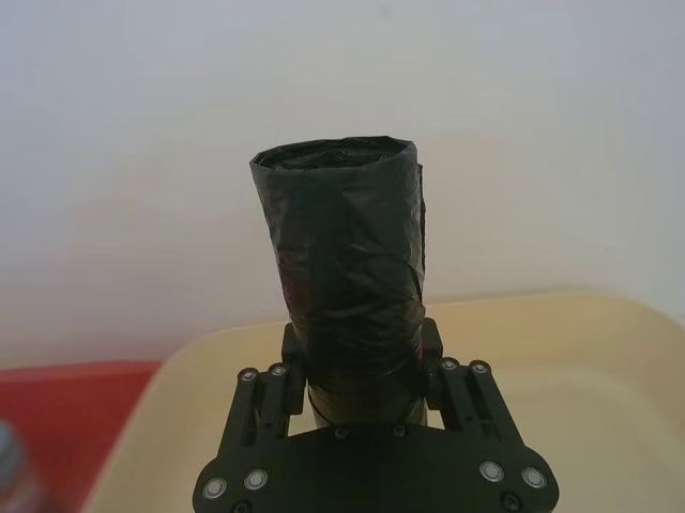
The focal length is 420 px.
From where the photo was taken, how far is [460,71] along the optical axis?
229 millimetres

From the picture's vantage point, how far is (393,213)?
109mm

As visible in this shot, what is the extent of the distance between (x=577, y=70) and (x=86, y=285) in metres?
0.36

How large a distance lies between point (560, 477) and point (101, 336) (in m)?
0.36

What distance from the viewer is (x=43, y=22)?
22.7 centimetres

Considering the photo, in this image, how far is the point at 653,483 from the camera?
0.848ft

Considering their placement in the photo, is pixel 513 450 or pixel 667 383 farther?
pixel 667 383

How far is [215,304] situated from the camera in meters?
0.33

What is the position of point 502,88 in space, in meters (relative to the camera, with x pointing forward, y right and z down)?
(0.233, 0.088, -0.094)

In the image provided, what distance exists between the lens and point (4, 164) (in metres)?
0.27

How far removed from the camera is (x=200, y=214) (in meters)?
0.28

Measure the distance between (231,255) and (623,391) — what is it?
0.30 metres

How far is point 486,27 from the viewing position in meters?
0.22

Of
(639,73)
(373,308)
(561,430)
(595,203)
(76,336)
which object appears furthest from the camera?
(76,336)

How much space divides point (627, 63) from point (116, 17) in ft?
0.91

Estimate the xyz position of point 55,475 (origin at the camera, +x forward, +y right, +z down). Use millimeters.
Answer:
(303, -211, 160)

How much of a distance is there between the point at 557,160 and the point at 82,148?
11.62 inches

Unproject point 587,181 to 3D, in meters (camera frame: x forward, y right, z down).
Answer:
(0.257, 0.150, -0.047)

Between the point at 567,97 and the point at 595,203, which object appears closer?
the point at 567,97

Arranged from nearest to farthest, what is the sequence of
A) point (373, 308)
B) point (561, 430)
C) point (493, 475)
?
1. point (493, 475)
2. point (373, 308)
3. point (561, 430)

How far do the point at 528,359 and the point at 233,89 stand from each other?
0.904ft

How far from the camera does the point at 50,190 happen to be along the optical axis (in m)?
0.28

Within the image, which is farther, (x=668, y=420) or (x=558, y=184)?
(x=668, y=420)
